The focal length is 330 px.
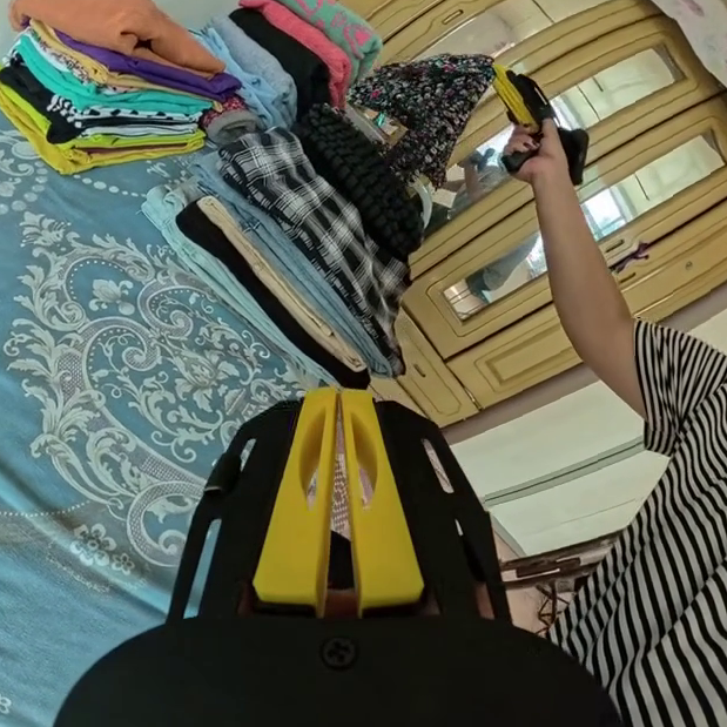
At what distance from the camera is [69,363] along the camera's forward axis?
24.6cm

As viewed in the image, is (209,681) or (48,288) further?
(48,288)

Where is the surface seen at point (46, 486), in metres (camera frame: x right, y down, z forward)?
(-0.263, 0.095, 0.182)

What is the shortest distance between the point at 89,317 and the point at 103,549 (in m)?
0.238

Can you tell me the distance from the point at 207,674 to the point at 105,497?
0.280m

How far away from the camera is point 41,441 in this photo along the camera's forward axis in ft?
0.642

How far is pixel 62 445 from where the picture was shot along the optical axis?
20.9 cm

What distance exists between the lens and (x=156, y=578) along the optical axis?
215 millimetres

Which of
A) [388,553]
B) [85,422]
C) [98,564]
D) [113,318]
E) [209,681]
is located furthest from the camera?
[113,318]

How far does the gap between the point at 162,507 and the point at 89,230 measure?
0.359 meters

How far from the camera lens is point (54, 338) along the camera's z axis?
0.793 feet

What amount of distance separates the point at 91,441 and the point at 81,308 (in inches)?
5.96

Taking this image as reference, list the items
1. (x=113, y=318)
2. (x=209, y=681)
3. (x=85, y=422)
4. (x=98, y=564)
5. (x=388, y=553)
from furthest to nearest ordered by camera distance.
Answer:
(x=113, y=318)
(x=85, y=422)
(x=98, y=564)
(x=388, y=553)
(x=209, y=681)

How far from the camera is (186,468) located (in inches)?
11.59

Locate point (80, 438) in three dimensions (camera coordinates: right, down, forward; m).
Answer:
(-0.255, 0.061, 0.226)

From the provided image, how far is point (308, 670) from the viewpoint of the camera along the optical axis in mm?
38

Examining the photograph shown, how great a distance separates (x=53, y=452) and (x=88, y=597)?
12.8cm

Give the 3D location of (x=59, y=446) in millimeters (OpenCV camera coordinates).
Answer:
(-265, 65, 206)

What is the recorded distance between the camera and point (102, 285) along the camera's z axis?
308 millimetres

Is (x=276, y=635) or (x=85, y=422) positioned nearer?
(x=276, y=635)

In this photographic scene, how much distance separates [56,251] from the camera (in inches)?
10.81

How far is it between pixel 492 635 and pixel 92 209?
55.2 cm

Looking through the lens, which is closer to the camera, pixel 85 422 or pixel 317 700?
pixel 317 700
